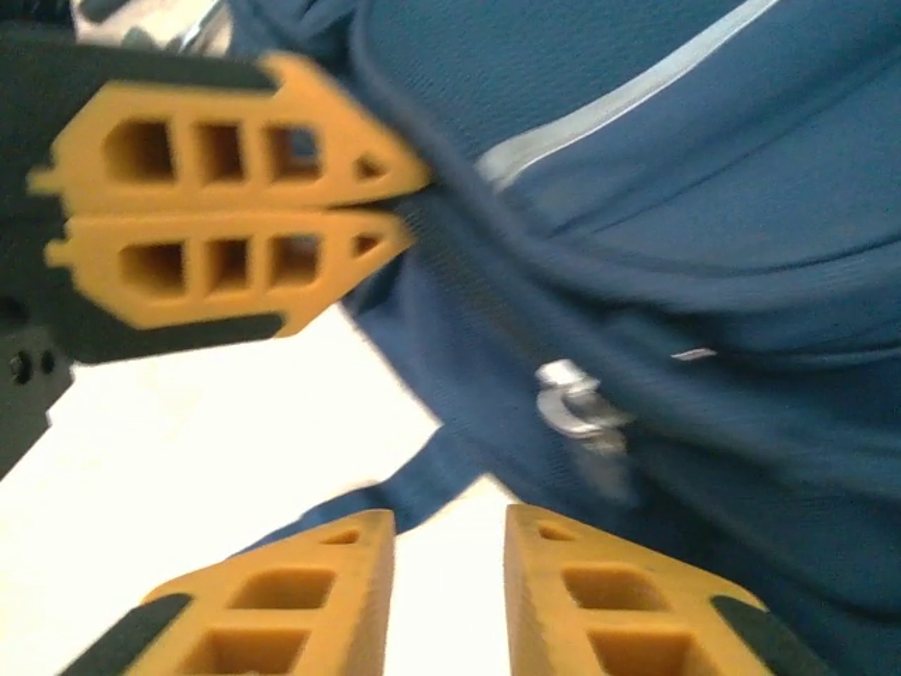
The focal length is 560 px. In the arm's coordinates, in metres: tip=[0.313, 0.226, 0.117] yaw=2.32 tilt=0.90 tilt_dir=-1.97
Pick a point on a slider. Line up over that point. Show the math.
Slider: at (577, 409)
Going straight down, the gripper lands at: (596, 529)
Offset right in the picture ≈ 0.023 m (measured in the arm's xy plane; from this camera angle, the point appears left of the landing spot)
Offset up in the picture ≈ 0.020 m
Picture right, in the arm's axes = (cos(yaw), sin(yaw)) = (cos(2.32), sin(2.32)) = (-0.681, 0.732)
Picture up, in the arm's axes = (-sin(yaw), cos(yaw)) = (-0.732, -0.681)
Move = offset right · picture right + offset up · picture up = 0.023 · (-0.681, 0.732) + 0.020 · (-0.732, -0.681) = (-0.030, 0.003) m
Target = tip + move = (0.313, 0.226) + (-0.030, 0.003) = (0.283, 0.229) m
Distance to move = √((-0.030)² + 0.003²) = 0.030 m
Already lined up (within 0.02 m)? 0.030 ≥ 0.02, so no
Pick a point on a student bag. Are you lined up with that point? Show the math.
Student bag: at (676, 211)
Going straight down, the gripper lands at: (596, 529)
Offset right in the picture ≈ 0.042 m
Offset up in the picture ≈ 0.044 m
Picture right, in the arm's axes = (cos(yaw), sin(yaw)) = (cos(2.32), sin(2.32)) = (-0.681, 0.732)
Picture up, in the arm's axes = (-sin(yaw), cos(yaw)) = (-0.732, -0.681)
Move = offset right · picture right + offset up · picture up = 0.042 · (-0.681, 0.732) + 0.044 · (-0.732, -0.681) = (-0.061, 0.001) m
Target = tip + move = (0.313, 0.226) + (-0.061, 0.001) = (0.252, 0.227) m
Distance to move = √((-0.061)² + 0.001²) = 0.061 m
Lined up (within 0.02 m)? 0.061 ≥ 0.02, so no
